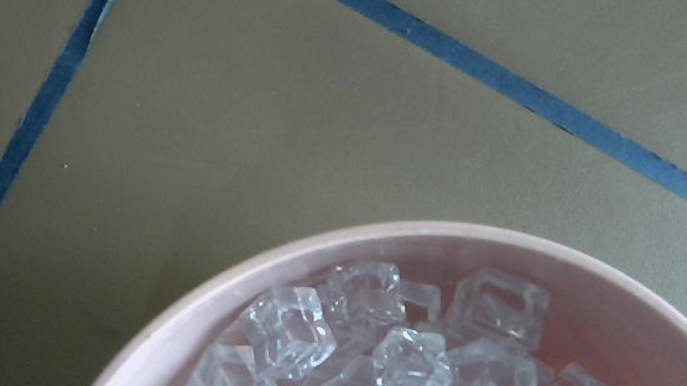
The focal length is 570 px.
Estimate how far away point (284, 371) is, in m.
0.183
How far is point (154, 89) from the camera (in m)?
0.238
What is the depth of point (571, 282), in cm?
15.5
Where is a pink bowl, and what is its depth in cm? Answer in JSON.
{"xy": [608, 324], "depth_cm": 16.3}
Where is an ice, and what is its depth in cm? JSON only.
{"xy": [286, 328], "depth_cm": 18.2}
